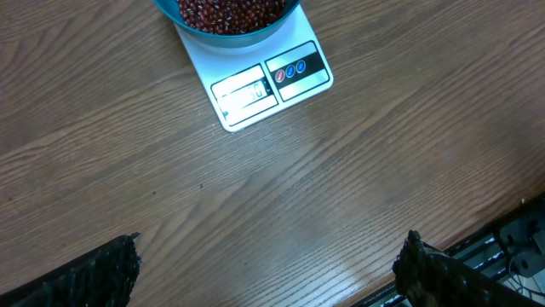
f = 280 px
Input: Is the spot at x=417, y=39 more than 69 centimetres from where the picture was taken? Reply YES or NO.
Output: NO
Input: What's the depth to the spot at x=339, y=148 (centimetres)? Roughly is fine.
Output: 36
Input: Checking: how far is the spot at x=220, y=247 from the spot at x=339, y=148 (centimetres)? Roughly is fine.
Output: 19
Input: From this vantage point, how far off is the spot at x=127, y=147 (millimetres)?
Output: 342
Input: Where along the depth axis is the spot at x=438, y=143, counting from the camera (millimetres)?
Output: 368
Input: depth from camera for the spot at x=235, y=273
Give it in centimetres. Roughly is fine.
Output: 34
